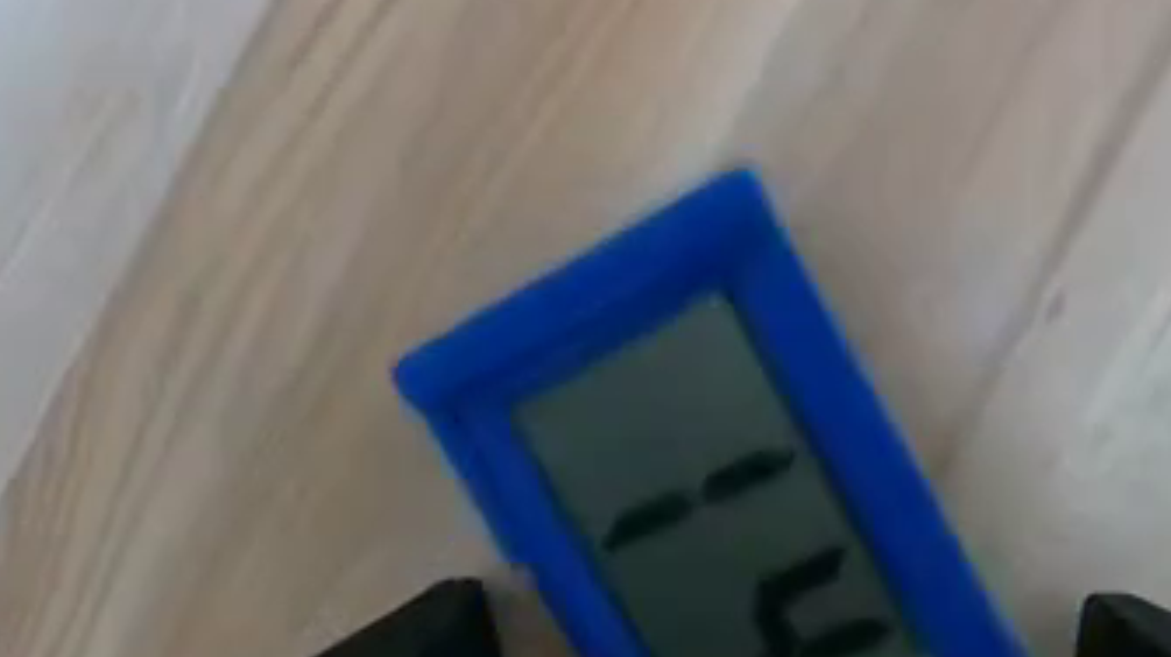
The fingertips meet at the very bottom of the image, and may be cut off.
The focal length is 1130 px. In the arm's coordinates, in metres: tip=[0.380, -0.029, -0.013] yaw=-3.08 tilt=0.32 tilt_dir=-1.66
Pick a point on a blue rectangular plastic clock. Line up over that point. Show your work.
Blue rectangular plastic clock: pixel (742, 560)
Where the gripper would land: (786, 635)
Offset right in the picture ≈ -0.005 m
Offset up in the picture ≈ 0.008 m
Picture right, in the arm's axes = (cos(yaw), sin(yaw)) = (cos(-3.08), sin(-3.08)) = (-0.998, -0.062)
Picture up, in the arm's axes = (-sin(yaw), cos(yaw)) = (0.062, -0.998)
Move = offset right × picture right + offset up × picture up = -0.005 × (-0.998, -0.062) + 0.008 × (0.062, -0.998) = (0.005, -0.008) m
Goal = tip + move = (0.380, -0.029) + (0.005, -0.008) = (0.385, -0.037) m
Length of the move = √(0.005² + (-0.008)²) = 0.009 m
Lined up before moving (within 0.02 m)? 0.009 < 0.02, so yes
